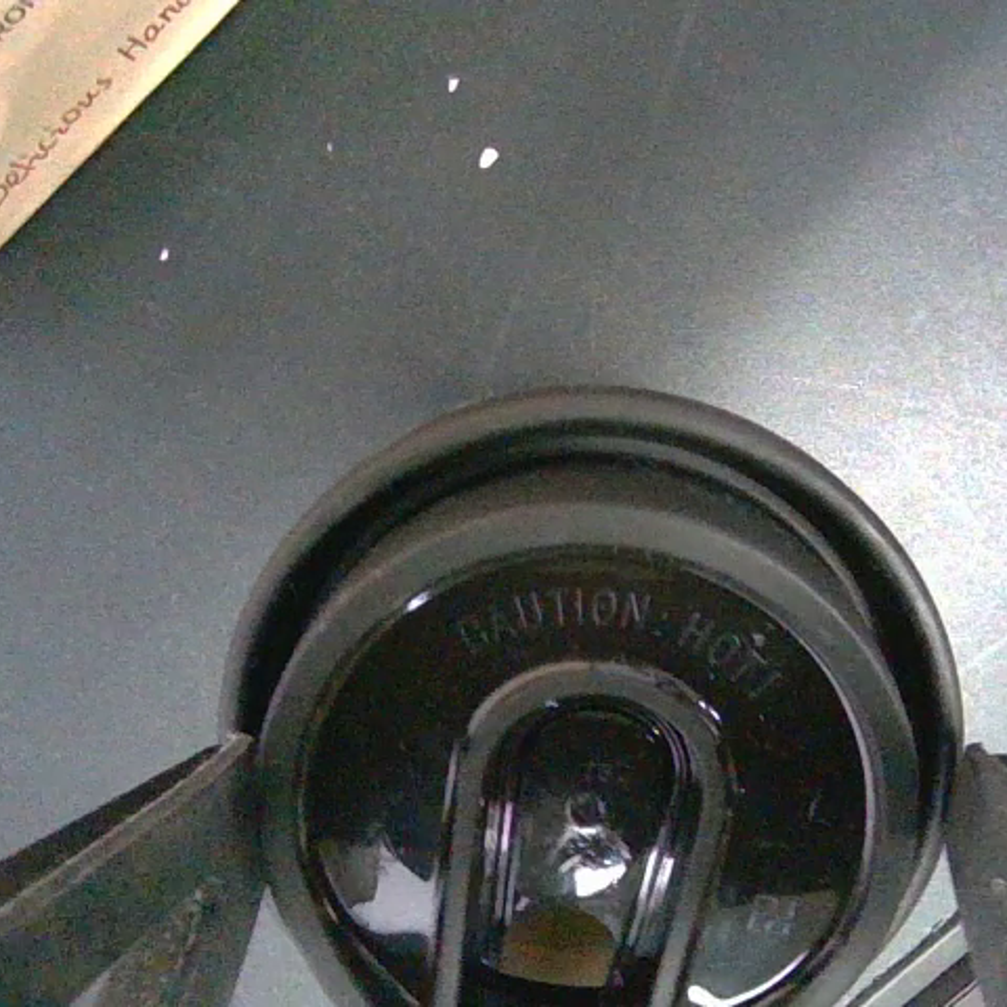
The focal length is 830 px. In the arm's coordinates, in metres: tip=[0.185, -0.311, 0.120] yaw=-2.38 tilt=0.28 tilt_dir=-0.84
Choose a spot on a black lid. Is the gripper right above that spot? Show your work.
Black lid: at (605, 630)
Going straight down, the gripper lands at: (611, 793)
Error right in the image ≈ -0.001 m
Error up in the image ≈ 0.023 m
Image right, in the arm's axes = (cos(yaw), sin(yaw)) = (cos(-2.38), sin(-2.38)) = (-0.724, -0.690)
Image up, in the arm's axes = (-sin(yaw), cos(yaw)) = (0.690, -0.724)
Move = error right * image right + error up * image up = -0.001 * (-0.724, -0.690) + 0.023 * (0.690, -0.724) = (0.017, -0.016) m
New position = tip + move = (0.185, -0.311) + (0.017, -0.016) = (0.202, -0.327) m
Length of the move = sqrt(0.017^2 + (-0.016)^2) = 0.023 m
Lined up (within 0.02 m)? 0.023 >= 0.02, so no
